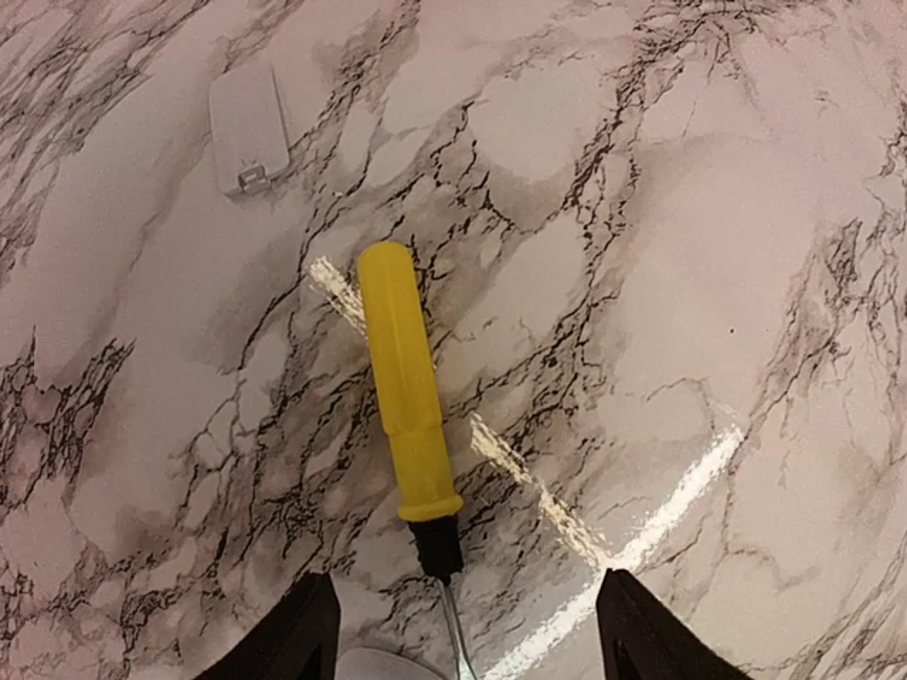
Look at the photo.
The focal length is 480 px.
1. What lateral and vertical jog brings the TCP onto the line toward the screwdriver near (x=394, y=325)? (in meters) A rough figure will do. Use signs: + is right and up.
(-0.02, 0.04)
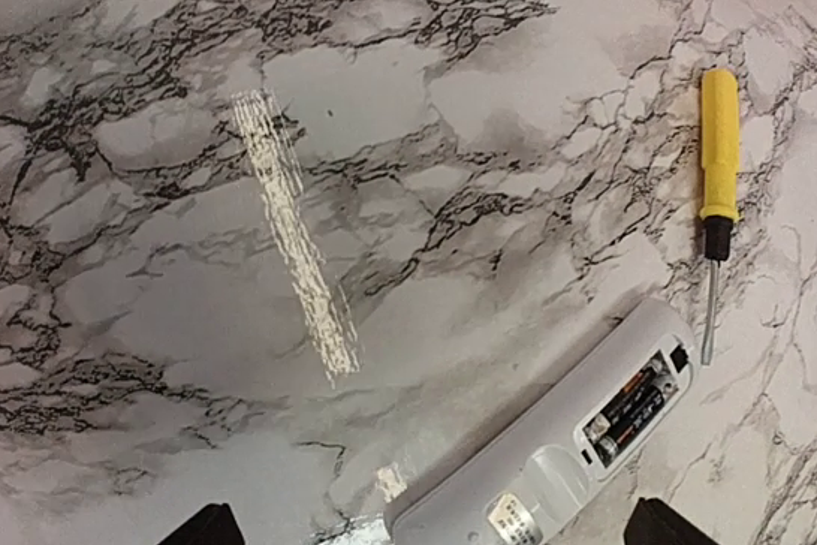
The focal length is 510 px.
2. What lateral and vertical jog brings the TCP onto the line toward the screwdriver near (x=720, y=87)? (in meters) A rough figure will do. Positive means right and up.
(0.14, 0.09)
